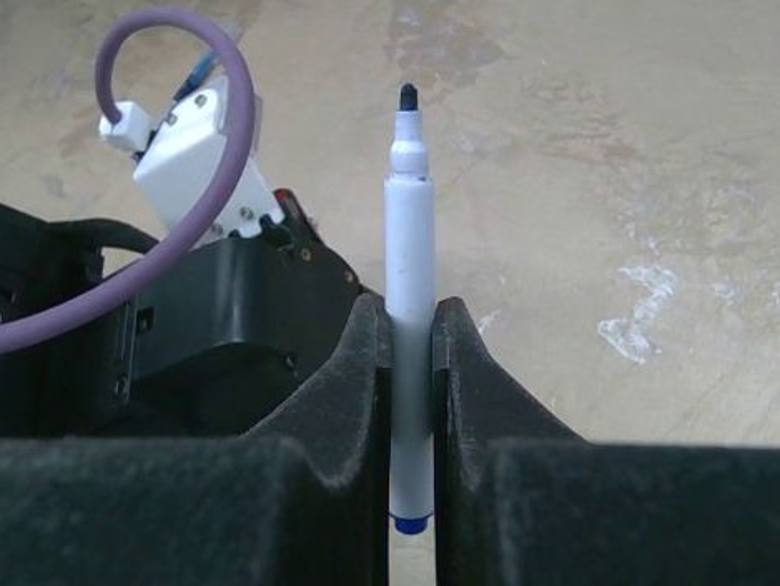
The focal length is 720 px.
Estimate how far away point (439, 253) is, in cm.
46.2
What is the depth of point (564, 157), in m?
0.471
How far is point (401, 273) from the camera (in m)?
0.128
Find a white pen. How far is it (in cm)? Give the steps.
Location: (411, 302)
Edges: (405, 85), (416, 533)
Size in pixels = √((416 - 405)² + (533 - 85)²) = 448 px
Actual size ≈ 8.2 cm
Depth = focal length × actual size / size in pixels = 720 × 8.2 / 448 = 13.2 cm
